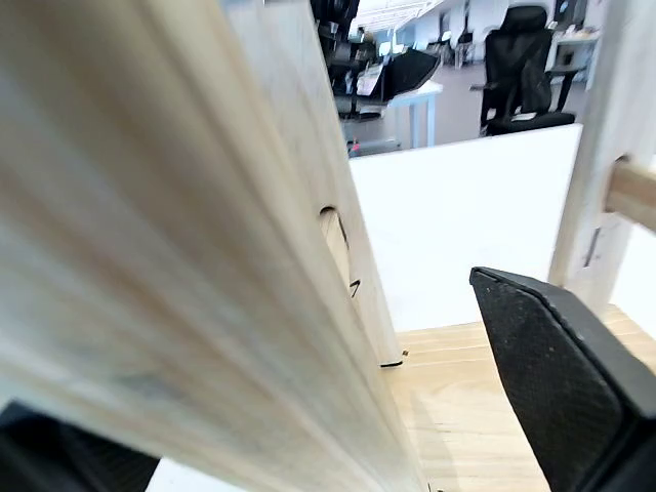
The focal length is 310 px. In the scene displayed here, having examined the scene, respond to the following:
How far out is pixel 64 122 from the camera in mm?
33

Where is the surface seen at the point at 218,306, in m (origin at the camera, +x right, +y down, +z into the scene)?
(-0.019, 0.007, 0.048)

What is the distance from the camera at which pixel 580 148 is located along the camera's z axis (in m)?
0.138

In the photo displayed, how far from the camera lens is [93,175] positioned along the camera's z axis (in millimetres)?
36

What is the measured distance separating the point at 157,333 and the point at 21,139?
2.8cm

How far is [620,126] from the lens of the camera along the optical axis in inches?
5.16

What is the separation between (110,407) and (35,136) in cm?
4.1

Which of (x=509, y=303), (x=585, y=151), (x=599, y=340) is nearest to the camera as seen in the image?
(x=599, y=340)

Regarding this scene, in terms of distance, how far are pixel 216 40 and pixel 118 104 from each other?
16 mm

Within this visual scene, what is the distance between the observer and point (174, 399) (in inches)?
2.16

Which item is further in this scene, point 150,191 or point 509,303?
point 509,303

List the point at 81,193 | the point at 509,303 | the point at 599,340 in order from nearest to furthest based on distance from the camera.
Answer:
the point at 81,193 < the point at 599,340 < the point at 509,303

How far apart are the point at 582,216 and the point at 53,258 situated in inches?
7.27

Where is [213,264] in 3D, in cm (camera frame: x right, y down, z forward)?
(-1.8, 0.1, 4.5)

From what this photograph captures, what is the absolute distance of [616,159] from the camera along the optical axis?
139 millimetres

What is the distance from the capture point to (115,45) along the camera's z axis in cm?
3.2

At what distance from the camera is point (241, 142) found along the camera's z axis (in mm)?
44

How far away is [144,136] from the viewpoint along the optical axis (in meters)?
0.036

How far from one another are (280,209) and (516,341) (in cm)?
6.3

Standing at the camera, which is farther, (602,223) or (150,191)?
(602,223)

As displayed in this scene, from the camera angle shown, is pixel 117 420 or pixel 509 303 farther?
pixel 509 303

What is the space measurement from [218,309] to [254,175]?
2.1 cm

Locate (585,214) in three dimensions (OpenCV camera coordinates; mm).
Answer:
(114, -21, 146)
